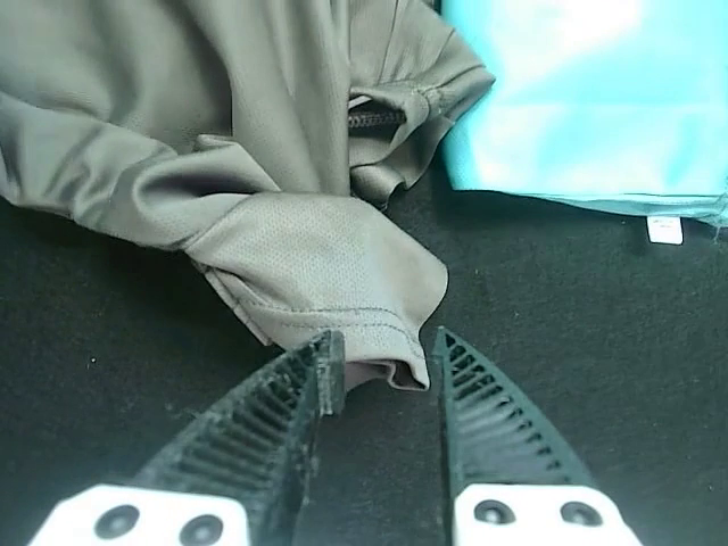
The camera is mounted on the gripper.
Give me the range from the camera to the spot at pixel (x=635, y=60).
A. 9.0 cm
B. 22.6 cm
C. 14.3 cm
B.
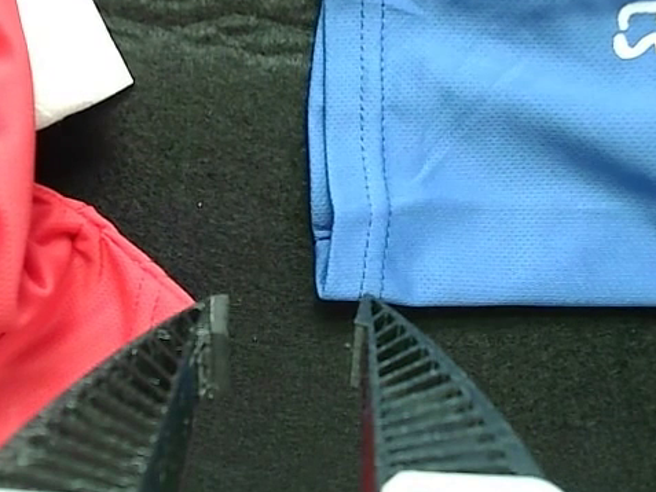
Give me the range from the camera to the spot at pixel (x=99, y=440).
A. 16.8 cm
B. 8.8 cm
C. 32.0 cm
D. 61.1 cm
B.
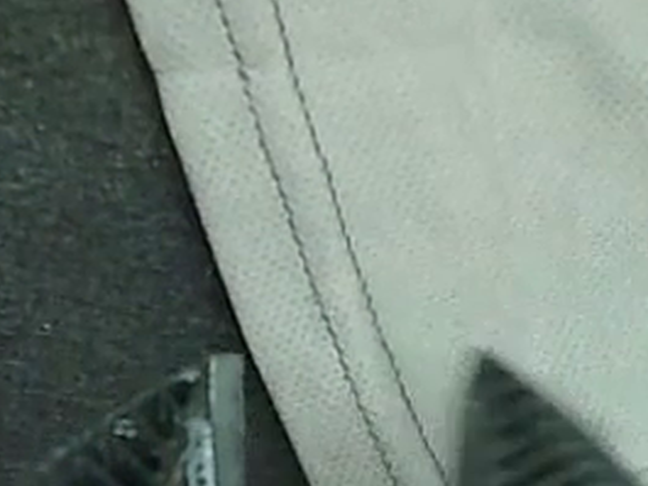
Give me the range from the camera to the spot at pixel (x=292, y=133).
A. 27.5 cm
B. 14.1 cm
B.
